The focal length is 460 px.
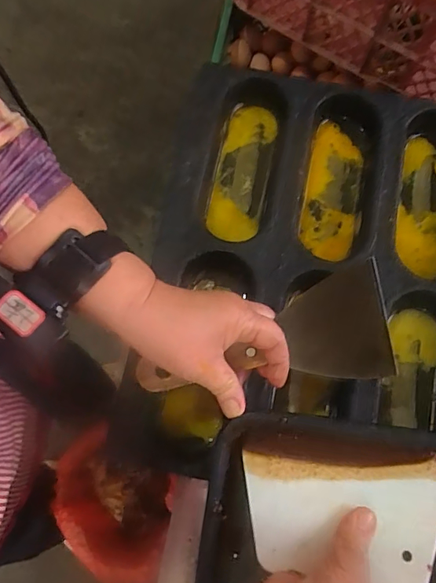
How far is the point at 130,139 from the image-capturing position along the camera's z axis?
4.324ft

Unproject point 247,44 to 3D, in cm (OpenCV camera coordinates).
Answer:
(5.4, -45.5, 84.7)

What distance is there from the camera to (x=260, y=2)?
761 mm

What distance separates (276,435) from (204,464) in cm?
7.2

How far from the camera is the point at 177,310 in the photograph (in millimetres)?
304

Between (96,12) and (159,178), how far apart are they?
65.8cm

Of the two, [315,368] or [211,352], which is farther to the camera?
[315,368]

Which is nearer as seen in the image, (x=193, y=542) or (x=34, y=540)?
(x=193, y=542)

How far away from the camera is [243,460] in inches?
13.71

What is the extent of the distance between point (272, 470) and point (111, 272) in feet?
0.615

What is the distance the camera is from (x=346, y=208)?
1.554ft

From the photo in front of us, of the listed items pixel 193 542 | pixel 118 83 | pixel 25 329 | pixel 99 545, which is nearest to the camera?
pixel 25 329

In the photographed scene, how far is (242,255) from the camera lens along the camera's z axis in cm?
42.8

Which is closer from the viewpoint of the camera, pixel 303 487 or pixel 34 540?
pixel 303 487

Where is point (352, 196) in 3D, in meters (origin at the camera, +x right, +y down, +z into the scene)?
(0.139, -0.098, 0.473)

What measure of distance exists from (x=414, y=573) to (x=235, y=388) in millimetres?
175

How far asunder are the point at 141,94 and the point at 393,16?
963 mm

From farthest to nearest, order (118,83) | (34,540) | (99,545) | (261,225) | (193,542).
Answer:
(118,83) → (34,540) → (99,545) → (261,225) → (193,542)

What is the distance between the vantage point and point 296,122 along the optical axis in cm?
47.3

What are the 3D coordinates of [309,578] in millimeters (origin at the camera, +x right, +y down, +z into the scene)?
(59, 185, 296)

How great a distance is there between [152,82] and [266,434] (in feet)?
4.498

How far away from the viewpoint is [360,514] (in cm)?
32.4

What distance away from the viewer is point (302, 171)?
44.8 centimetres
